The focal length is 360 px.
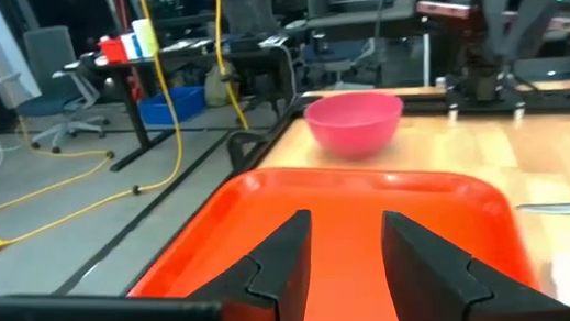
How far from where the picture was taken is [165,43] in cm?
218.3

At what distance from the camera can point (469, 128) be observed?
0.585 meters

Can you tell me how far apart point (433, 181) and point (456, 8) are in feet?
0.661

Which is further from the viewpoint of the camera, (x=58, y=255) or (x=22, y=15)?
(x=22, y=15)

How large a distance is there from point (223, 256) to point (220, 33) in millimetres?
1700

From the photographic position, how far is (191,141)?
2805 mm

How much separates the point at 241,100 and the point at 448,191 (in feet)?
9.999

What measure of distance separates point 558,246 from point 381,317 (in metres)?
0.196

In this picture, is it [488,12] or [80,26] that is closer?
[488,12]

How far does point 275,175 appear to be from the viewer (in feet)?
1.667

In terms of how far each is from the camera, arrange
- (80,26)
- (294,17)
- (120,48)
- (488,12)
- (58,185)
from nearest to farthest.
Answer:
(488,12)
(120,48)
(58,185)
(294,17)
(80,26)

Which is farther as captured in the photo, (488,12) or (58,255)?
(58,255)

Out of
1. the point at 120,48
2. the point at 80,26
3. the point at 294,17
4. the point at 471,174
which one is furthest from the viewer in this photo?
the point at 80,26

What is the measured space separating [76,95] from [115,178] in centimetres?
111.3

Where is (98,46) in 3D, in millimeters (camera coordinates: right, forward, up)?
(-1096, 2147, 669)

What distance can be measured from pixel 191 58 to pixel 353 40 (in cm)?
122.7

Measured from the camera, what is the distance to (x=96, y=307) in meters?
0.035

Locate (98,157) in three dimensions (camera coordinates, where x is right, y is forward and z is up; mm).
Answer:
(-1422, 2780, 20)

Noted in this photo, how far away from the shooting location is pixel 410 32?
3.000 feet

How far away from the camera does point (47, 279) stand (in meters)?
1.622

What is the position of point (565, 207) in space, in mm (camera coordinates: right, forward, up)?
(314, 378, -52)

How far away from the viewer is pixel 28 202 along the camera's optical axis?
7.549ft

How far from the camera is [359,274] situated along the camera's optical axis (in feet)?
1.127
